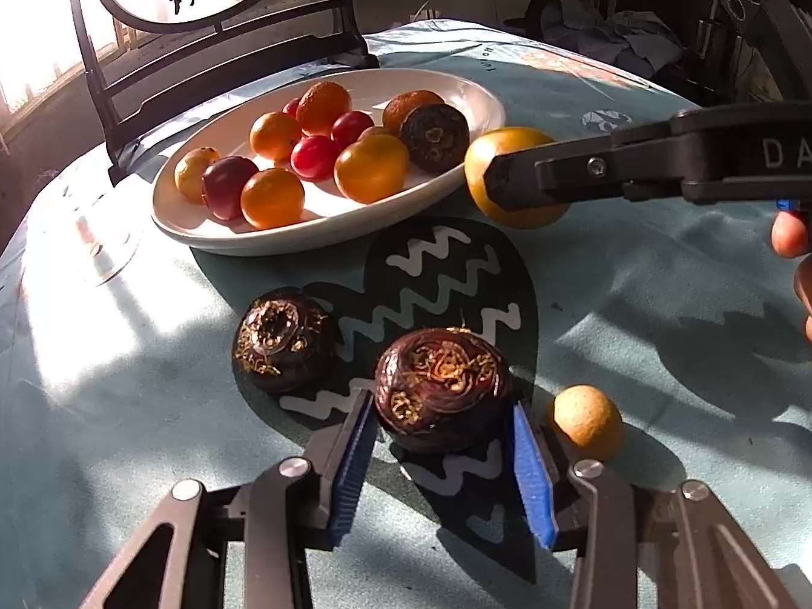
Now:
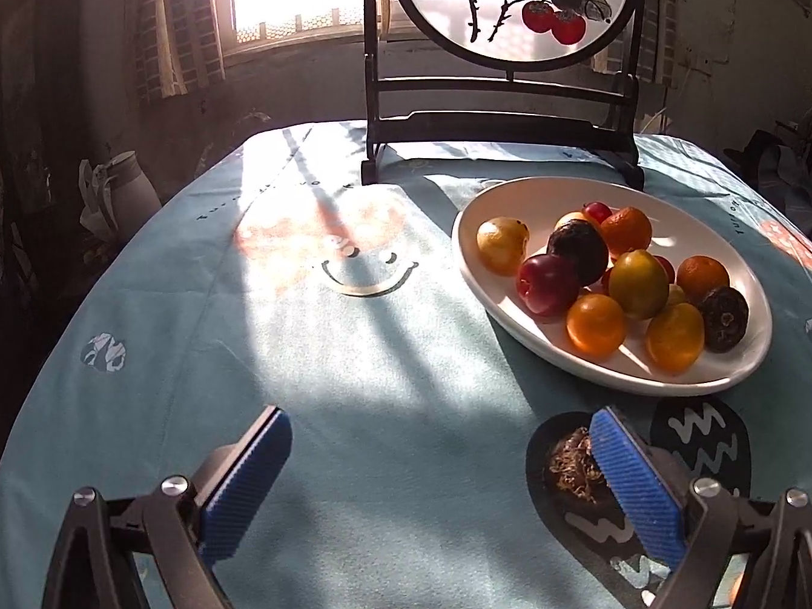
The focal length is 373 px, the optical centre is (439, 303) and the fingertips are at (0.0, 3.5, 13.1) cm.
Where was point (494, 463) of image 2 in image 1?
[204, 372]
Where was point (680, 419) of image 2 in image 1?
[403, 253]
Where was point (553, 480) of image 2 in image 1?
[241, 365]
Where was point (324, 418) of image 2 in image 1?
[82, 396]
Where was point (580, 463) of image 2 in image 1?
[254, 338]
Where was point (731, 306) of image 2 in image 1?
[436, 121]
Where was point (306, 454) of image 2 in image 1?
[75, 433]
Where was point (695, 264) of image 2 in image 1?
[398, 103]
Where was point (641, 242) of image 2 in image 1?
[340, 110]
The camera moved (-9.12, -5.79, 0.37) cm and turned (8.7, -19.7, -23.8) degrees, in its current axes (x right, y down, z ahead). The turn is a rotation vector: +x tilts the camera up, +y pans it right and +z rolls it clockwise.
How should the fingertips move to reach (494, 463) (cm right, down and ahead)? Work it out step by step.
Same point in image 1: (204, 372)
Lens distortion: too large to triangulate
Depth by eye ~ 16.8 cm
Right of the camera ~ 2.7 cm
Down from the camera ~ 7.8 cm
From the fingertips = (right, down, depth) - fingertips = (2.7, 7.8, 16.8) - (0.0, 3.5, 13.1) = (2.7, 4.3, 3.7) cm
If I closed now, would that point be between the fingertips? no
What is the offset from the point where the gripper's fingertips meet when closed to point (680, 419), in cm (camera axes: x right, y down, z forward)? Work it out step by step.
Same point in image 1: (403, 253)
Lens distortion: too large to triangulate
Depth by eye ~ 17.7 cm
Right of the camera ~ 14.0 cm
Down from the camera ~ 6.8 cm
From the fingertips = (right, down, depth) - fingertips = (14.0, 6.8, 17.7) - (0.0, 3.5, 13.1) = (14.0, 3.3, 4.6) cm
If I closed now, would that point be between the fingertips? no
